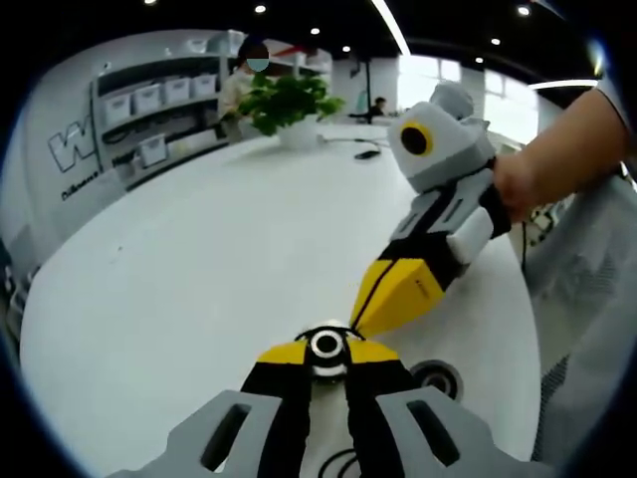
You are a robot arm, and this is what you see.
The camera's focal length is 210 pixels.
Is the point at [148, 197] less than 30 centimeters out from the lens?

nope

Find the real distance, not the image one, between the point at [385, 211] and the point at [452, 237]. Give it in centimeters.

The point at [385, 211] and the point at [452, 237] are 21.0 centimeters apart.

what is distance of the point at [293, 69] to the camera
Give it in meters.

The range from the camera to the point at [293, 69] is 2.488 meters.

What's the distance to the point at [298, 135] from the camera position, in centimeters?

Seen from the camera, the point at [298, 135] lies at a depth of 66.8 centimeters.

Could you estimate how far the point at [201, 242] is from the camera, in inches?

In camera coordinates, the point at [201, 242] has a depth of 10.0 inches.

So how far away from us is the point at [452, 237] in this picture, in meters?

In this image, the depth of the point at [452, 237] is roughly 0.092 meters.

